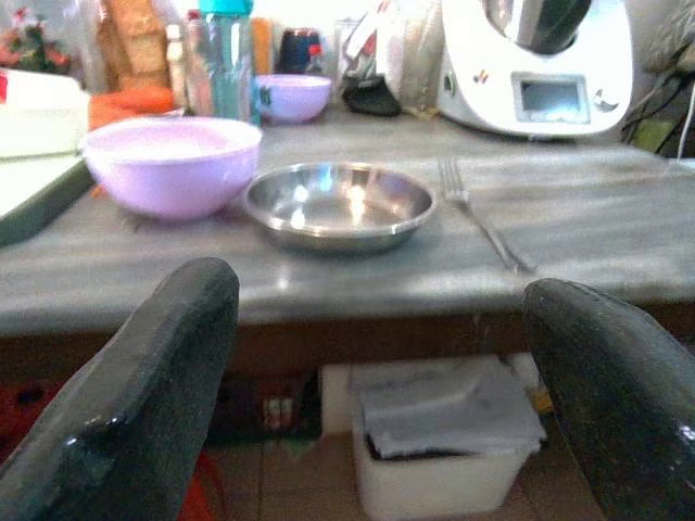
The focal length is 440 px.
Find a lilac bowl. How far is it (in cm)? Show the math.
Location: (171, 163)
Opposite edges: (89, 168), (256, 168)
Apparent span = 256 - 89 = 167 px
Actual span ≈ 12.5 cm
Distance = focal length · actual span / apparent span = 440 · 12.5 / 167 = 32.9 cm
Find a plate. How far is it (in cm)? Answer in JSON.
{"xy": [338, 204], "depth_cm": 40.4}
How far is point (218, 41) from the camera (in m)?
0.521
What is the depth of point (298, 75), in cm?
79.4
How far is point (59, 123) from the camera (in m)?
0.435
